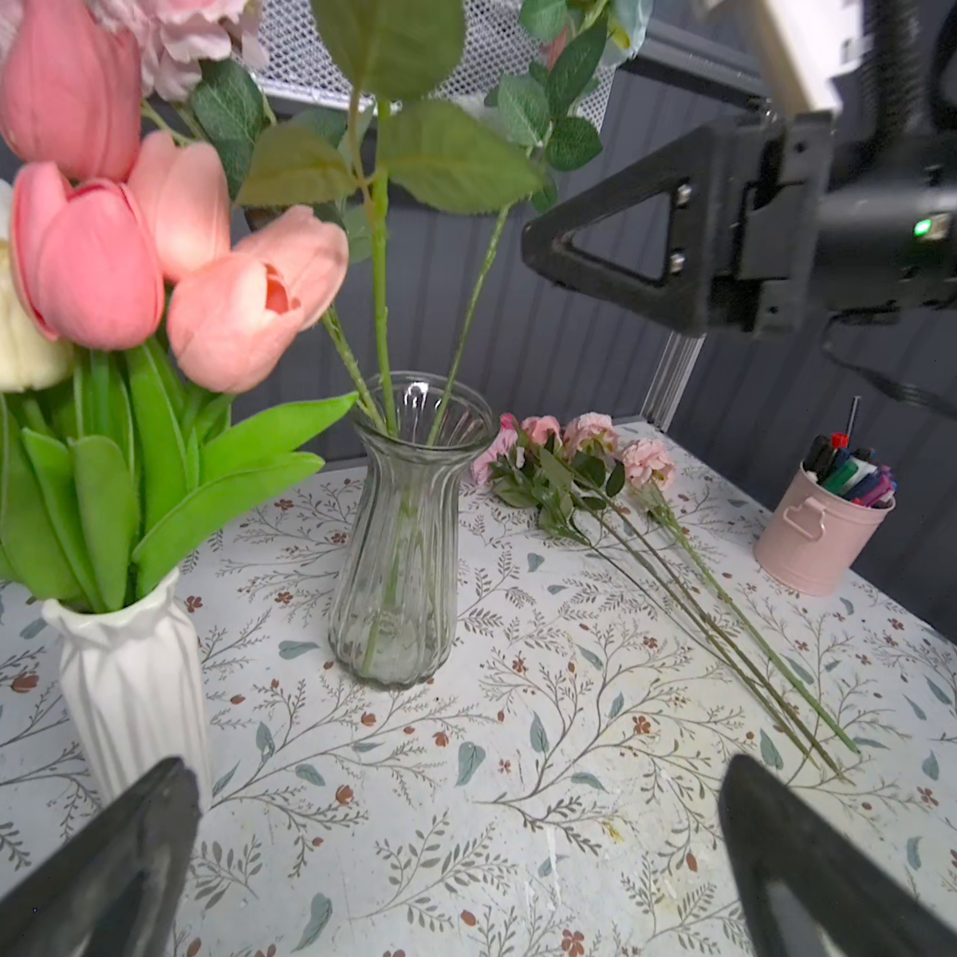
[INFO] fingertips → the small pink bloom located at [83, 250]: 15.0 cm
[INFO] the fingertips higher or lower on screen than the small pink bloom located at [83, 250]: Lower
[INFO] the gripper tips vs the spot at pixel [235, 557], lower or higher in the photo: Lower
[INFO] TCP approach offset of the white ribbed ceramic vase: 11.3 cm
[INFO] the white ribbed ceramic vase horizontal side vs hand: Left
